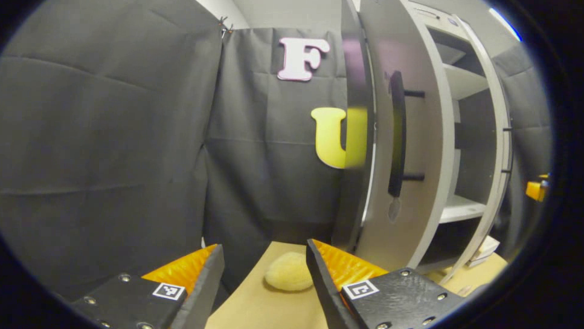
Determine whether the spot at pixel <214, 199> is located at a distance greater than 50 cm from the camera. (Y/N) Y
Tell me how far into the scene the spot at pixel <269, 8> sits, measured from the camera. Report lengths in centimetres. about 171.5 cm
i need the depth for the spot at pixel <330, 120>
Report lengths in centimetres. about 92.4 cm
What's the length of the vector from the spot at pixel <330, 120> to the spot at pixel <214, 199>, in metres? about 0.764 m
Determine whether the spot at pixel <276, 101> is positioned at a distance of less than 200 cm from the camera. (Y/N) Y
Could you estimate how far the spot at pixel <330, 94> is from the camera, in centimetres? about 95.4 cm
